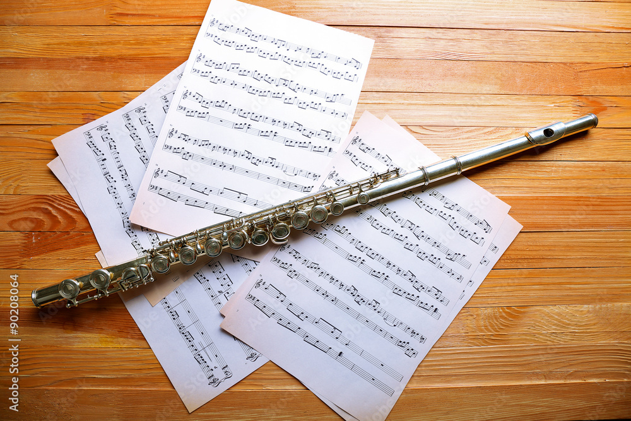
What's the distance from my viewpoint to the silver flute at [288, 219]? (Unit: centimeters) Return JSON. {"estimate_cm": 57.9}
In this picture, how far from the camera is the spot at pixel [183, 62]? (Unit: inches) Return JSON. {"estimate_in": 24.3}
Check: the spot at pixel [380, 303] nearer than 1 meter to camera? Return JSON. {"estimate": true}
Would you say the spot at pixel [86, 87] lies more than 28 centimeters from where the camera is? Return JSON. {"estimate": true}
